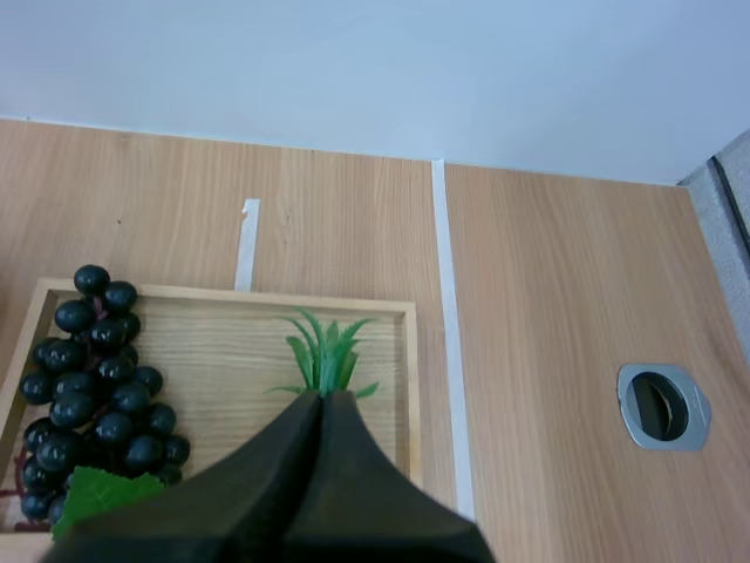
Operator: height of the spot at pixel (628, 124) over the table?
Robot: It's 7.1 cm up.
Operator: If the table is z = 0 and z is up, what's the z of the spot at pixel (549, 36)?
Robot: Its height is 13.9 cm.
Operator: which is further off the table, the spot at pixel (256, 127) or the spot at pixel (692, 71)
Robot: It's the spot at pixel (692, 71).
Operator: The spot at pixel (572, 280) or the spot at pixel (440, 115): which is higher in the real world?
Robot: The spot at pixel (440, 115) is higher.
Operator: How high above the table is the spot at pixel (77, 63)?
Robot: It's 6.8 cm up.
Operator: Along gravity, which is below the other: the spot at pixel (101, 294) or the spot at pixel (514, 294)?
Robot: It's the spot at pixel (514, 294).
